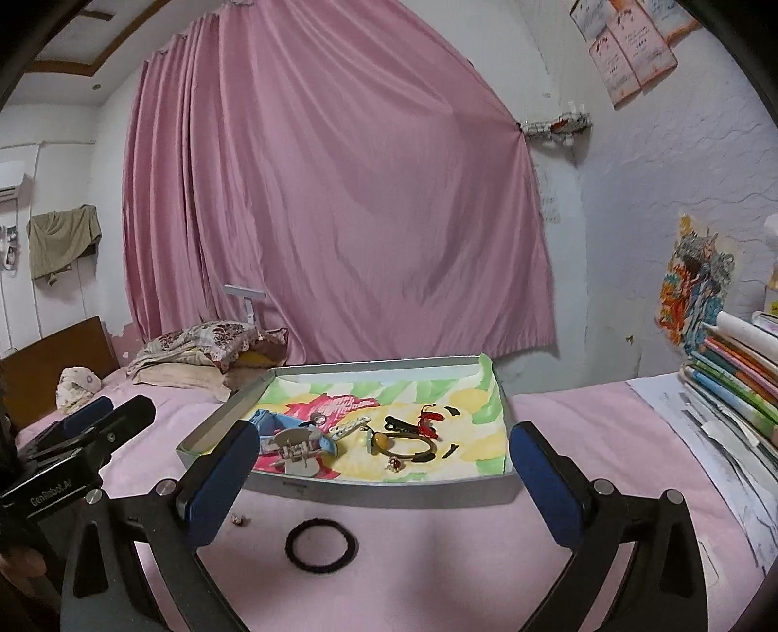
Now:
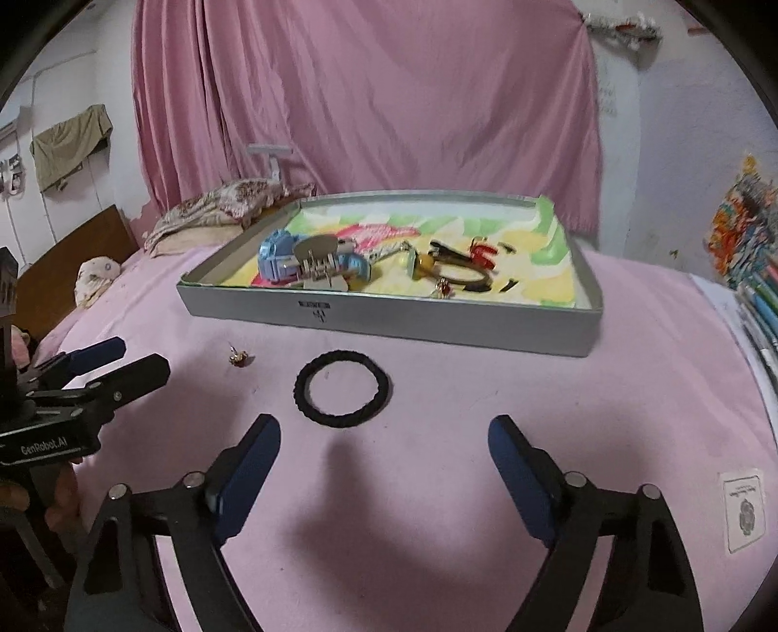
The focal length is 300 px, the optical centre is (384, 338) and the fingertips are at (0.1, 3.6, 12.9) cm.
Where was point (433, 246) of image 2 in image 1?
[388, 421]
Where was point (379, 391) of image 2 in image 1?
[348, 548]
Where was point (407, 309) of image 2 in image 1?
[365, 491]
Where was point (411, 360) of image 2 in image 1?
[372, 526]
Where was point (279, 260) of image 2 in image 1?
[262, 439]
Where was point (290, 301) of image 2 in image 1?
[276, 480]
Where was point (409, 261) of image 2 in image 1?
[367, 441]
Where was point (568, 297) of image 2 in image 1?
[500, 453]
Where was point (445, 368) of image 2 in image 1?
[398, 530]
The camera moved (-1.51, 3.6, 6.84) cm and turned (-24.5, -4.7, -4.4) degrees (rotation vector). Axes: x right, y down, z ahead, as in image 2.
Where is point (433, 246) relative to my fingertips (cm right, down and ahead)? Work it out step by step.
Same point in image 1: (388, 421)
Lens distortion: too large to triangulate
Depth by eye ≈ 26.8 cm
Right of the camera ≈ 4.6 cm
Down from the camera ≈ -8.6 cm
Offset = (right, down, depth) − fingertips = (4.6, -8.6, 26.8) − (0.1, 3.6, 12.9) = (4.5, -12.2, 13.9) cm
Is that point where the fingertips would close? no
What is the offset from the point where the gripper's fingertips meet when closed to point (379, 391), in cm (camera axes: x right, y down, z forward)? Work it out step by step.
Same point in image 1: (348, 548)
Lens distortion: too large to triangulate
Depth by eye ≈ 16.2 cm
Right of the camera = (x − centre x) × depth ÷ focal length = (379 − 384) × 16.2 ÷ 300 = -0.3 cm
Down from the camera = (y − centre y) × depth ÷ focal length = (391 − 338) × 16.2 ÷ 300 = 2.9 cm
Offset = (right, down, depth) − fingertips = (-0.3, 2.9, 16.2) − (0.1, 3.6, 12.9) = (-0.4, -0.7, 3.3) cm
Is that point where the fingertips would close? no
